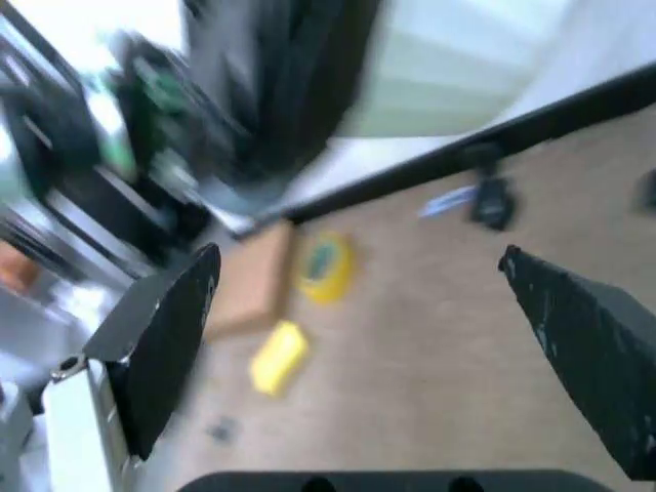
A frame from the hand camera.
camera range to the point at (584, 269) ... 0.437 metres
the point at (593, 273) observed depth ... 0.427 metres
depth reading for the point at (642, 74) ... 0.448 metres
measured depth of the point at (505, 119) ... 0.553 metres
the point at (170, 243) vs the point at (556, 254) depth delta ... 0.861 metres
